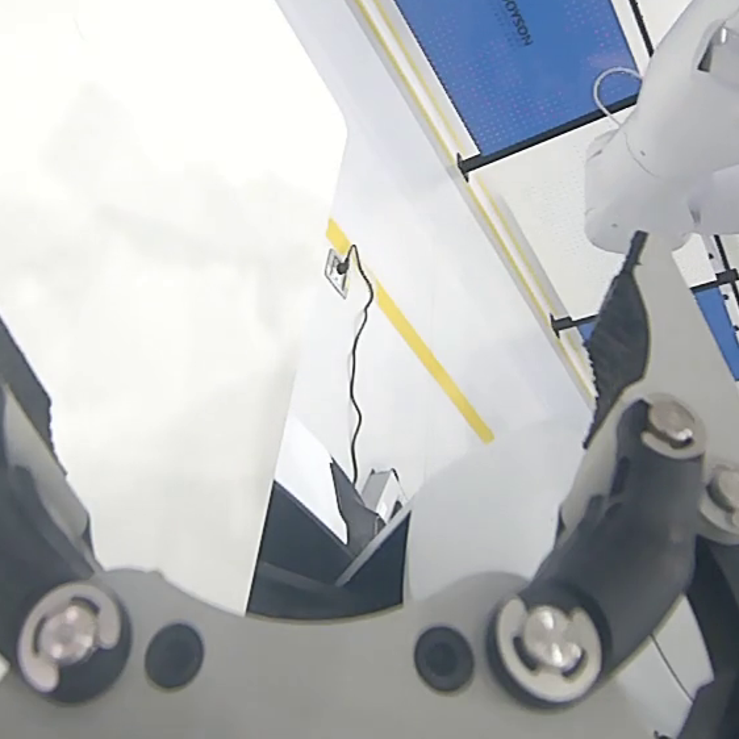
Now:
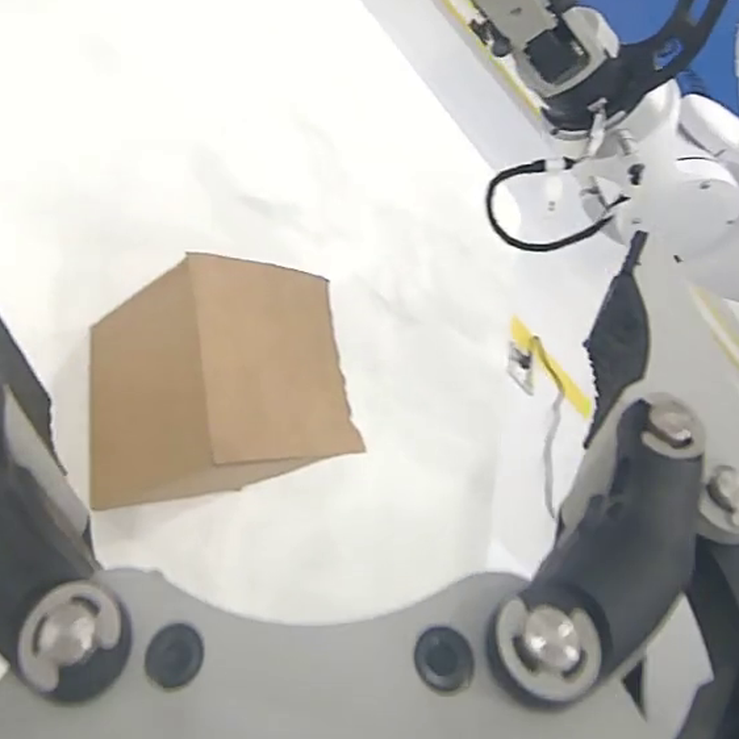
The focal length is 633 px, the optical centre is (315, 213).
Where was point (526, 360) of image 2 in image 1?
[343, 267]
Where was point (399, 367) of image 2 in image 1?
[219, 268]
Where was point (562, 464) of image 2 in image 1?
[367, 361]
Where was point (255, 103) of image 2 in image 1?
out of view
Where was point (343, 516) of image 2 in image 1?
[157, 401]
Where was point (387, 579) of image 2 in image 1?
[195, 456]
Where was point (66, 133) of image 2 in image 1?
out of view
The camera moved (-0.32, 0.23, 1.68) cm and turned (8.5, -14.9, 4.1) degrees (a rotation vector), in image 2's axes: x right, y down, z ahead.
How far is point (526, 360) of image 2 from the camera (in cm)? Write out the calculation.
Match in image 1: (343, 267)
Lens distortion: small
With the camera's turn undone = (343, 267) rotated by (-8.5, 14.9, -4.1) degrees = (525, 361)
Disparity in x = 525 - 526 = -1 px, too small to triangulate
Depth by eye ≈ 184.1 cm
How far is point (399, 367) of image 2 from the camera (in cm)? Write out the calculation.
Match in image 1: (219, 268)
Lens distortion: small
With the camera's turn undone = (219, 268) rotated by (-8.5, 14.9, -4.1) degrees = (392, 365)
Disparity in x = 392 - 399 = -7 px, too small to triangulate
Depth by eye ≈ 44.8 cm
